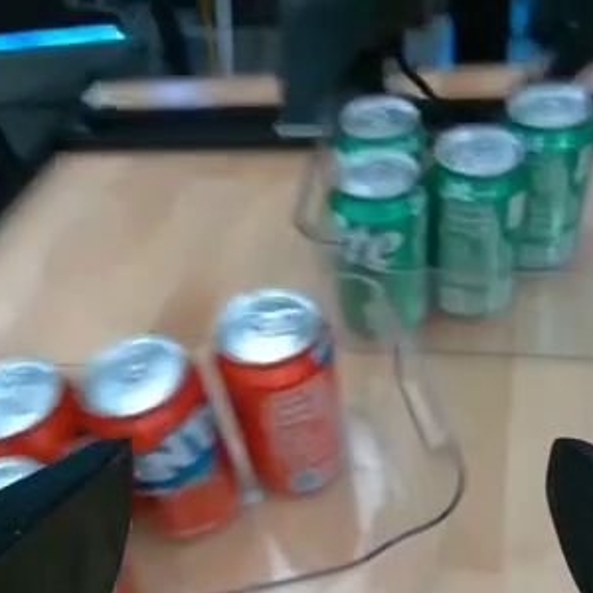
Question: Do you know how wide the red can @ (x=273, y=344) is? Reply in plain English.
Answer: Edge to edge, the red can @ (x=273, y=344) spans 5.8 cm.

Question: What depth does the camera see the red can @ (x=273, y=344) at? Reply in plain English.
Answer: The range from the camera to the red can @ (x=273, y=344) is 32.0 cm.

